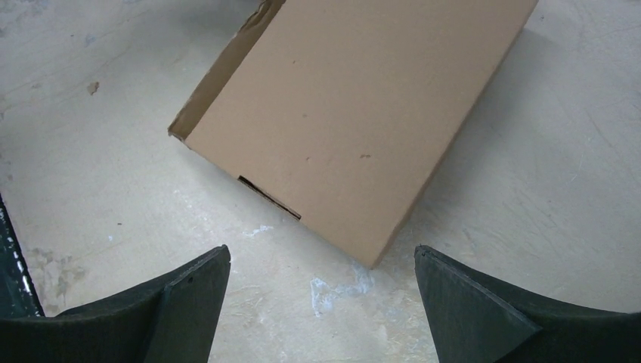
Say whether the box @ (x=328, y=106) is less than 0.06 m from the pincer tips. no
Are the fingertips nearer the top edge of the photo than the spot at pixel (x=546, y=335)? yes
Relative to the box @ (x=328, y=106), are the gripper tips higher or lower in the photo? lower
